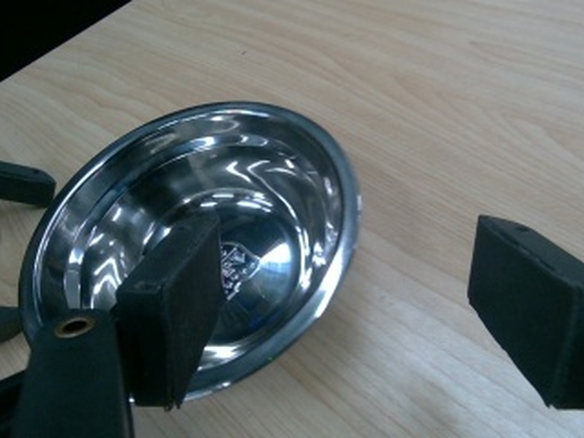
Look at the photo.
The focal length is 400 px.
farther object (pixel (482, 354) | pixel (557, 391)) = pixel (482, 354)
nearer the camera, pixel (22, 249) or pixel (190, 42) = pixel (22, 249)
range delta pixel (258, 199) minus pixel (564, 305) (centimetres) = 13.3
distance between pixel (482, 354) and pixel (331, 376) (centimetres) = 5.9
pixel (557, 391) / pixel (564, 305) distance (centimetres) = 1.6
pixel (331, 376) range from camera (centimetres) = 15.5
